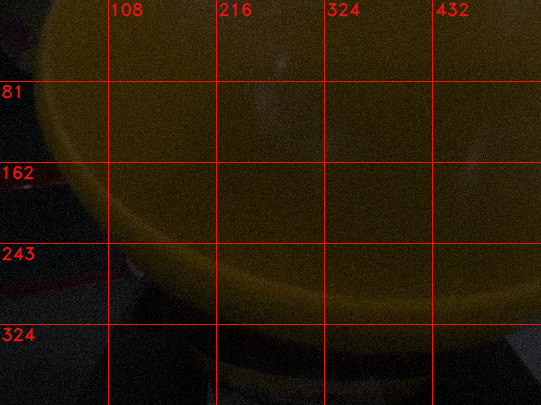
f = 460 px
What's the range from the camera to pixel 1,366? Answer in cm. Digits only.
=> 101.7
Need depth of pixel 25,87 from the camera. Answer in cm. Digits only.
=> 74.2
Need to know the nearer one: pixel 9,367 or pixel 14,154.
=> pixel 14,154
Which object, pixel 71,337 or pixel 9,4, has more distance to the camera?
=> pixel 71,337
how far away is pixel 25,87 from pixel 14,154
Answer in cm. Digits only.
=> 12.0
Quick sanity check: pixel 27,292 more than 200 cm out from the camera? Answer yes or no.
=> no
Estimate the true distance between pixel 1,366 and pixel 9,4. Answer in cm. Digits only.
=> 78.1
